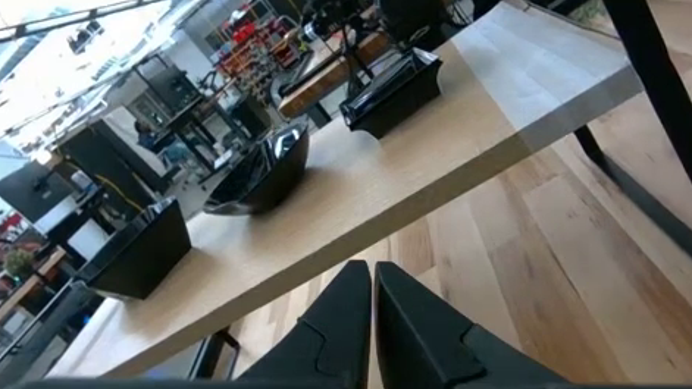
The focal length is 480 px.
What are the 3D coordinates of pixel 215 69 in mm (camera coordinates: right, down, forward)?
(-915, -871, 3314)

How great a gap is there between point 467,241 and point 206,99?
3183mm

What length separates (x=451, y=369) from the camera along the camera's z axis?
2.43 inches

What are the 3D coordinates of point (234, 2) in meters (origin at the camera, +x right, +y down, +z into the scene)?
(-0.774, -1.331, 3.289)

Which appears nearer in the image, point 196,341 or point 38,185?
point 196,341

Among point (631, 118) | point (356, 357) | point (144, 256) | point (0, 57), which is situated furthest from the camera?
point (0, 57)

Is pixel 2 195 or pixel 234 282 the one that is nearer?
pixel 234 282

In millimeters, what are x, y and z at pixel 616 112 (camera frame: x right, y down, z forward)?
(243, -74, 432)

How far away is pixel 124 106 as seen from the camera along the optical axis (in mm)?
3357

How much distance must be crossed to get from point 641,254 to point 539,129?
16.3 centimetres

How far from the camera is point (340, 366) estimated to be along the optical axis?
0.196ft

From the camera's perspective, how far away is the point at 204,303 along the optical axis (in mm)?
264

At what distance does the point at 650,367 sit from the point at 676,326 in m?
0.028

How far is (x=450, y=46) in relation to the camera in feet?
1.161

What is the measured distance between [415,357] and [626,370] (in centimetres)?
23.4

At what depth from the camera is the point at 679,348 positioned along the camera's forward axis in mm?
242

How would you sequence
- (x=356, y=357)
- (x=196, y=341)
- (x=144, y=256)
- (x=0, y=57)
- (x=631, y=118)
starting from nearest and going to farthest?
(x=356, y=357), (x=196, y=341), (x=144, y=256), (x=631, y=118), (x=0, y=57)

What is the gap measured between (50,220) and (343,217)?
141.47 inches

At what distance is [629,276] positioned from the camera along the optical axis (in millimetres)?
293

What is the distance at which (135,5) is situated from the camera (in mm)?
3190

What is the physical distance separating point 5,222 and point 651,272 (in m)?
3.698

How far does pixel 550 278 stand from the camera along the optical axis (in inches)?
13.11

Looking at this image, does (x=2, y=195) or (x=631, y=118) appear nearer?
(x=631, y=118)
